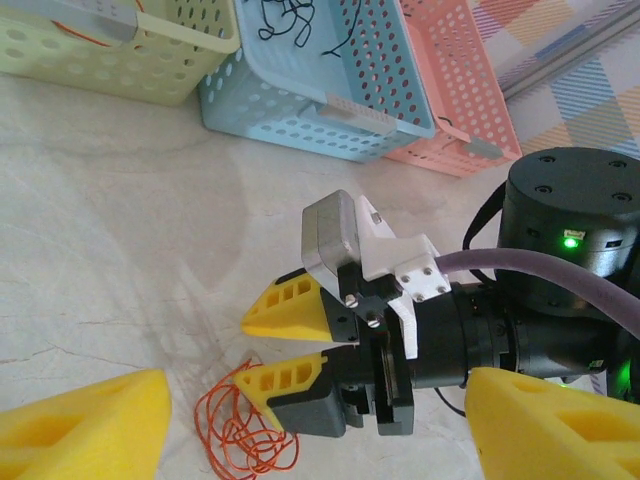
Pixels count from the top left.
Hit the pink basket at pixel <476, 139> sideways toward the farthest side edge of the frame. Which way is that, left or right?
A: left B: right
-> A
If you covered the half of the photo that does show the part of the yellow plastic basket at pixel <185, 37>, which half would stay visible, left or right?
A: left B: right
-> B
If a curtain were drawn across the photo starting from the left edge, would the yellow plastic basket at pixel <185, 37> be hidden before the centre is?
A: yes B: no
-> A
